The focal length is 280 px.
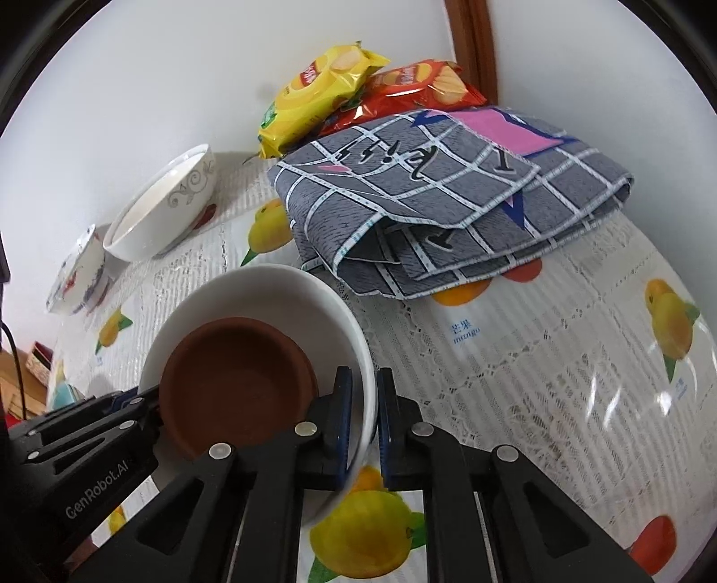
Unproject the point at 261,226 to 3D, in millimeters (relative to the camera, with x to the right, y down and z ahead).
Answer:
(-94, -73, 234)

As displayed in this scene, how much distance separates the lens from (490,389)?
125mm

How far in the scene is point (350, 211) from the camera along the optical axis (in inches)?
4.70

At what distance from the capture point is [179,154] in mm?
315

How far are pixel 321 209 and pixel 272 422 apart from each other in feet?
0.341

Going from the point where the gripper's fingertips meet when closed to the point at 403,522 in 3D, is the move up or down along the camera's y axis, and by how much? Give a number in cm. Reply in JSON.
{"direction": "down", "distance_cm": 6.6}

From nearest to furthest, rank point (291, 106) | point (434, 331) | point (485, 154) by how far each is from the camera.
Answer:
point (434, 331) → point (485, 154) → point (291, 106)

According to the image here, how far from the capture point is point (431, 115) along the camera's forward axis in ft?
0.640

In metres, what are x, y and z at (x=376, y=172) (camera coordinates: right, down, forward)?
(0.009, -0.100, 0.191)

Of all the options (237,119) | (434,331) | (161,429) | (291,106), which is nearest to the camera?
(161,429)

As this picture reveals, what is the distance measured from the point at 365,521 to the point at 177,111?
1.660ft

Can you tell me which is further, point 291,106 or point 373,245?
point 291,106

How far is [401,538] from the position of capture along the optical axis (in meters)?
0.096

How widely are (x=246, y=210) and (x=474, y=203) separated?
23.0cm

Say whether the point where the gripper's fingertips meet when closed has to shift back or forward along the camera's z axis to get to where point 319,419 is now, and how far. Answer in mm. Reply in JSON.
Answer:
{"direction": "back", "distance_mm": 46}

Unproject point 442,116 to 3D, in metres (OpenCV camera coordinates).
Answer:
(0.069, -0.165, 0.193)

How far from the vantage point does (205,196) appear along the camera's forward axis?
265mm

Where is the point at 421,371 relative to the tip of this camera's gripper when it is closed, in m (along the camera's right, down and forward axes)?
(0.029, -0.002, 0.011)

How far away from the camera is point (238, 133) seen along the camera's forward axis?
334 millimetres

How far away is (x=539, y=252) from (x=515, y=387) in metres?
0.088

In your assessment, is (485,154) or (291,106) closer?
(485,154)

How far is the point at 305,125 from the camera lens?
0.264m

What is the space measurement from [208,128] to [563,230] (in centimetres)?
46.0

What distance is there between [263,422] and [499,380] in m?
0.116

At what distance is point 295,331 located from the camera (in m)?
0.127

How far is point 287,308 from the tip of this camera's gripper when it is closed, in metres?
0.051

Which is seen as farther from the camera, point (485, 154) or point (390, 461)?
point (485, 154)
